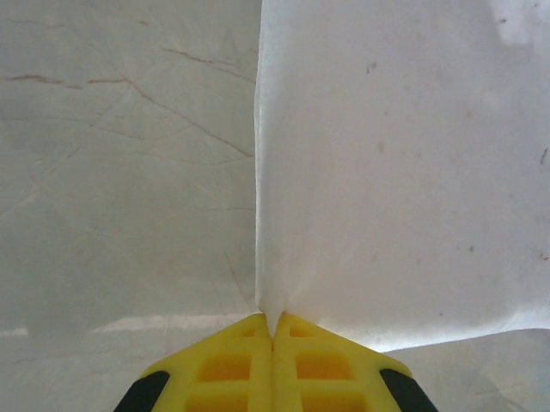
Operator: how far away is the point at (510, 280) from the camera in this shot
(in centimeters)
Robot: 19.4
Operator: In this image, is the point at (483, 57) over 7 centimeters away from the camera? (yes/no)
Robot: Yes.
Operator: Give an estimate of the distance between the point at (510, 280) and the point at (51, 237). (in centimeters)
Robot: 22.7
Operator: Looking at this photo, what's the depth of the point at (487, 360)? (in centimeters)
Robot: 22.5
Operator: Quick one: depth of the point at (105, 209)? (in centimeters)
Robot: 10.2
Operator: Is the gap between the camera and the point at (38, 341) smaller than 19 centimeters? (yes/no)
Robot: Yes.
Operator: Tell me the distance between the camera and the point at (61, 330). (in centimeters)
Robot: 10.2
